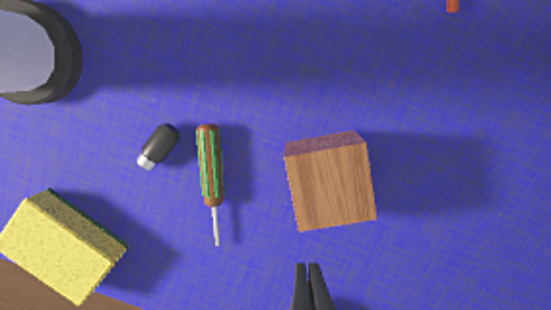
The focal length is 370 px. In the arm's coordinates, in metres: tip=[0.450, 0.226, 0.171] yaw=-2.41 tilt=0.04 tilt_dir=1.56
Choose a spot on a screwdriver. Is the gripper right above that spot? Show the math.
Screwdriver: at (212, 169)
Spot straight below the gripper: (299, 182)
Error right in the picture ≈ -0.078 m
Error up in the picture ≈ 0.000 m
Picture right, in the arm's axes = (cos(yaw), sin(yaw)) = (cos(-2.41), sin(-2.41)) = (-0.744, -0.668)
Picture up, in the arm's axes = (-sin(yaw), cos(yaw)) = (0.668, -0.744)
Move = error right · picture right + error up · picture up = -0.078 · (-0.744, -0.668) + 0.000 · (0.668, -0.744) = (0.058, 0.052) m
New position = tip + move = (0.450, 0.226) + (0.058, 0.052) = (0.508, 0.278) m
Distance to move = √(0.058² + 0.052²) = 0.078 m
Lined up (within 0.02 m)? 0.078 ≥ 0.02, so no
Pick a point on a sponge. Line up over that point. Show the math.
Sponge: at (61, 245)
Spot straight below the gripper: (299, 182)
Error right in the picture ≈ -0.219 m
Error up in the picture ≈ -0.068 m
Picture right, in the arm's axes = (cos(yaw), sin(yaw)) = (cos(-2.41), sin(-2.41)) = (-0.744, -0.668)
Picture up, in the arm's axes = (-sin(yaw), cos(yaw)) = (0.668, -0.744)
Move = error right · picture right + error up · picture up = -0.219 · (-0.744, -0.668) + (-0.068) · (0.668, -0.744) = (0.118, 0.197) m
New position = tip + move = (0.450, 0.226) + (0.118, 0.197) = (0.568, 0.423) m
Distance to move = √(0.118² + 0.197²) = 0.230 m
Lined up already (within 0.02 m)? 0.230 ≥ 0.02, so no
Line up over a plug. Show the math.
Plug: at (158, 146)
Spot straight below the gripper: (299, 182)
Error right in the picture ≈ -0.124 m
Error up in the picture ≈ 0.022 m
Picture right, in the arm's axes = (cos(yaw), sin(yaw)) = (cos(-2.41), sin(-2.41)) = (-0.744, -0.668)
Picture up, in the arm's axes = (-sin(yaw), cos(yaw)) = (0.668, -0.744)
Move = error right · picture right + error up · picture up = -0.124 · (-0.744, -0.668) + 0.022 · (0.668, -0.744) = (0.107, 0.066) m
New position = tip + move = (0.450, 0.226) + (0.107, 0.066) = (0.557, 0.292) m
Distance to move = √(0.107² + 0.066²) = 0.126 m
Lined up already (within 0.02 m)? 0.126 ≥ 0.02, so no
